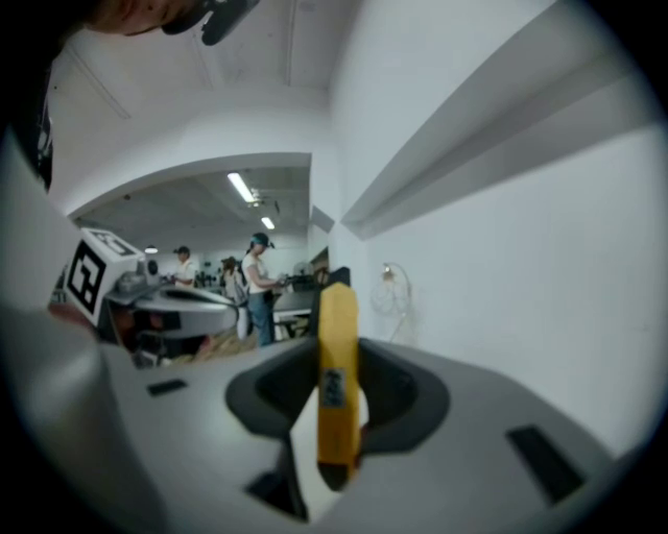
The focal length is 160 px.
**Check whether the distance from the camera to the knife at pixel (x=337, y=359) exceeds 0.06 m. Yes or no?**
Yes

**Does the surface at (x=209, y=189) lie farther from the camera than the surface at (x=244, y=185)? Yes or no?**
Yes

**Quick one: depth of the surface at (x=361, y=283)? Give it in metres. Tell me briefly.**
About 1.11 m.

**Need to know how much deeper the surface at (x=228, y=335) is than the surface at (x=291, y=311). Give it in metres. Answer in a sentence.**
I'd say 0.79 m.

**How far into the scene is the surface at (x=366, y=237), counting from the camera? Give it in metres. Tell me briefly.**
1.07 m or so.

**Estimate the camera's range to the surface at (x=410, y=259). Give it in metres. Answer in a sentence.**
The camera is 0.63 m from the surface at (x=410, y=259).

